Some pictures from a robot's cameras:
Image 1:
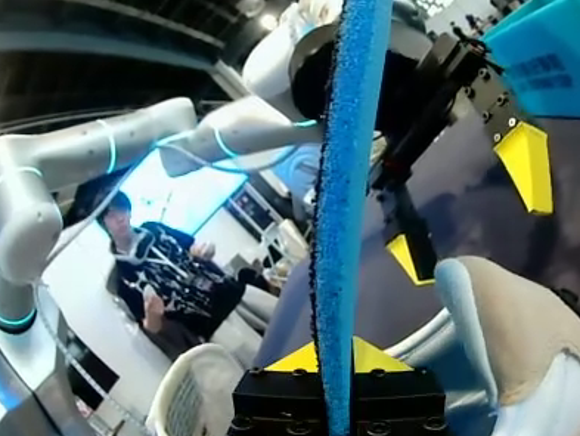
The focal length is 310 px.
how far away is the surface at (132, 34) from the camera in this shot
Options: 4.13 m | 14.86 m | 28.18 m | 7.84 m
4.13 m
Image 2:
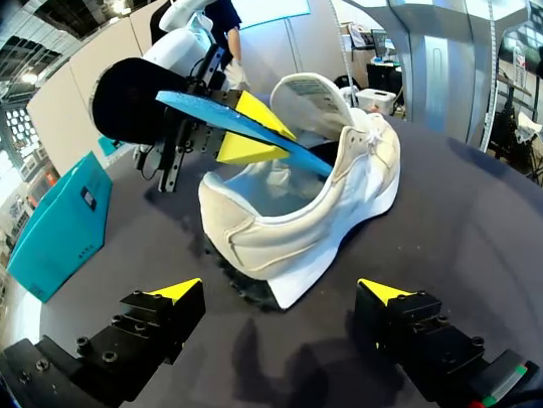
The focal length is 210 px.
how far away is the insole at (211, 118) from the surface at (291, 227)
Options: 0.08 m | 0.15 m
0.08 m
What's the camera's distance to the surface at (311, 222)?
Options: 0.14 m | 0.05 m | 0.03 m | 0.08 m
0.14 m
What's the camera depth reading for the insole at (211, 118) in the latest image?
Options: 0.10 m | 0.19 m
0.10 m
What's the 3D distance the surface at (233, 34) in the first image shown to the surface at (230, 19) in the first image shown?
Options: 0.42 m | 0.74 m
0.42 m
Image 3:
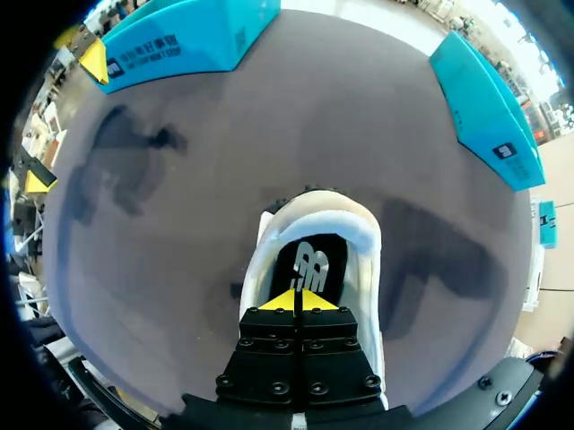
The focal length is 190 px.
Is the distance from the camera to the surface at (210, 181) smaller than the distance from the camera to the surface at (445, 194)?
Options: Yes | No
Yes
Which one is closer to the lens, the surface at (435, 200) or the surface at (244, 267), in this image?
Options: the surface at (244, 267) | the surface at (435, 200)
the surface at (244, 267)
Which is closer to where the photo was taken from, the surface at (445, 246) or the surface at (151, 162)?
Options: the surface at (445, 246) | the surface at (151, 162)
the surface at (151, 162)
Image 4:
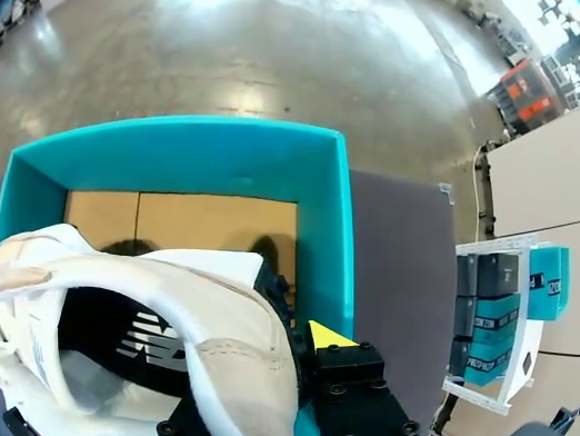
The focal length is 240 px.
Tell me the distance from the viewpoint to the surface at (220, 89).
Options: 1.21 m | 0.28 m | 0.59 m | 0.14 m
1.21 m
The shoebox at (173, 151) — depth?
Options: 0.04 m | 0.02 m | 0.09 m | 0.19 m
0.19 m
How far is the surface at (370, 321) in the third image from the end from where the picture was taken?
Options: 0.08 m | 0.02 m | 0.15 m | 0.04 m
0.08 m
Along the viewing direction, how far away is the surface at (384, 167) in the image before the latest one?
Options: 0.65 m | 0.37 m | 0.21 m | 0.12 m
0.21 m
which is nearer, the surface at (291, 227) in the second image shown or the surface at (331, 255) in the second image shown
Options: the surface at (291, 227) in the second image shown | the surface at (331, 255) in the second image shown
the surface at (291, 227) in the second image shown
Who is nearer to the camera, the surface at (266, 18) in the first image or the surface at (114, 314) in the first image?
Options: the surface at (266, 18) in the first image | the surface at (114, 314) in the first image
the surface at (114, 314) in the first image
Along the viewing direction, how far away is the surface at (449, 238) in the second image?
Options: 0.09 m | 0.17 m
0.17 m
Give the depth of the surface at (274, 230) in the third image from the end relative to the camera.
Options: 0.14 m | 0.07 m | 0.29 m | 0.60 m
0.14 m
